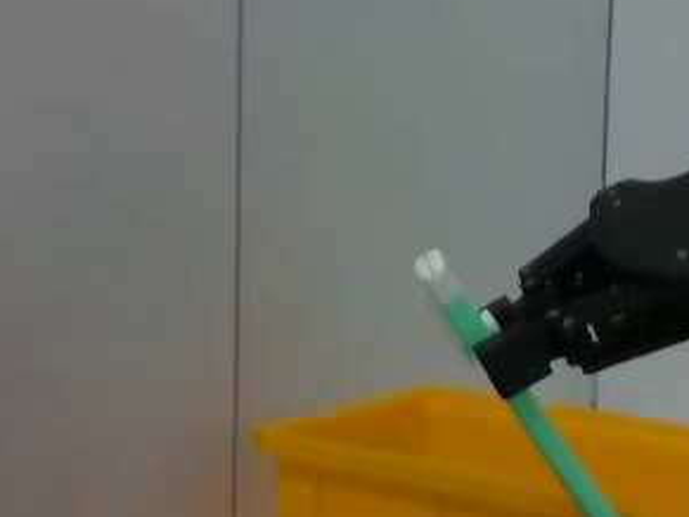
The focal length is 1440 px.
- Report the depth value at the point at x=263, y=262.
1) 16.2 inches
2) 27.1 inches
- 2
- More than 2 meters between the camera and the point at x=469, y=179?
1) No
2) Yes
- 1
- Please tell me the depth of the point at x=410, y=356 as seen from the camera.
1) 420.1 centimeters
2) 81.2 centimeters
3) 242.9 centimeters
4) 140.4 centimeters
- 2
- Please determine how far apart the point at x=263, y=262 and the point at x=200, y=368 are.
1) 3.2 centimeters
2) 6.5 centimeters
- 2
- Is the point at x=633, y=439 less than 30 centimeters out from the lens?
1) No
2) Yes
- 1
